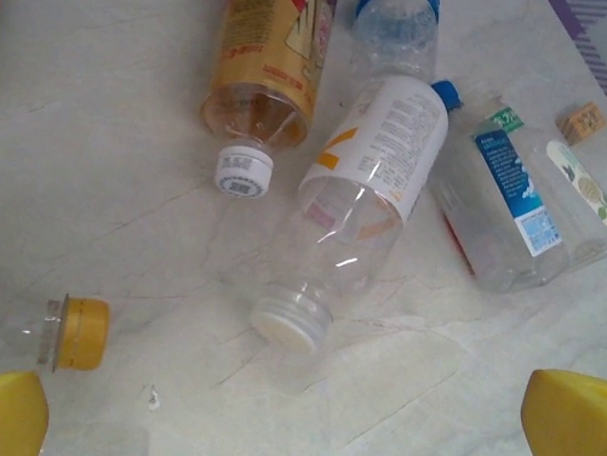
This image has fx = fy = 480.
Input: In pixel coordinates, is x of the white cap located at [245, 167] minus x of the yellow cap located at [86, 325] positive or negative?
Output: positive
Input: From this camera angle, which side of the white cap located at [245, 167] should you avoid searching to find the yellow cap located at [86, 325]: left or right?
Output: right
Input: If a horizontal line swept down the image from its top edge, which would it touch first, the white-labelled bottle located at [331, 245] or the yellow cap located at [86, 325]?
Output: the white-labelled bottle
